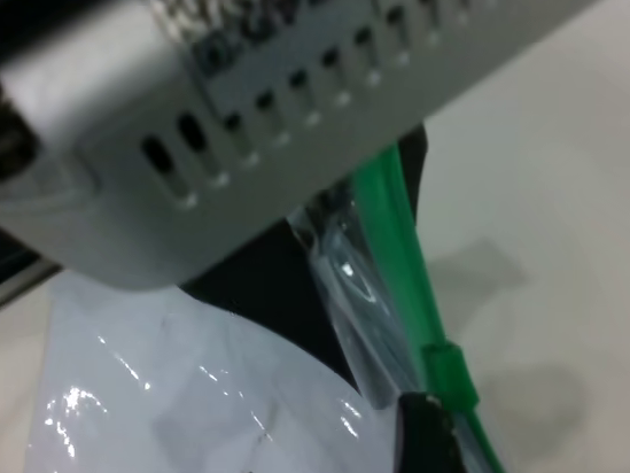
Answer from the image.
The point at (484, 406) lies at roughly 9.6 in from the camera.
Relative to the camera, the point at (37, 423) sits at a depth of 10.8 in.
Straight-line distance, the point at (37, 423) to the point at (549, 333): 7.8 in.
The point at (599, 249) has a depth from the camera of 10.5 in.
The distance from the point at (522, 157) to the point at (599, 249) is 2.0 in.
The distance between the lens and the point at (549, 333) is 10.0 in.
